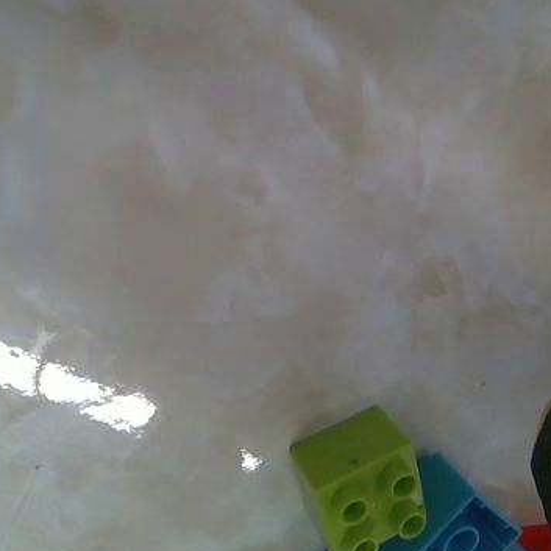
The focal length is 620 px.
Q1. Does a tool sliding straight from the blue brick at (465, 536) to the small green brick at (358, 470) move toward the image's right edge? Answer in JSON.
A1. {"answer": "no"}

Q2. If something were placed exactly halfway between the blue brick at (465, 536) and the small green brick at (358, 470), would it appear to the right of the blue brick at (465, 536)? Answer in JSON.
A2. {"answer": "no"}

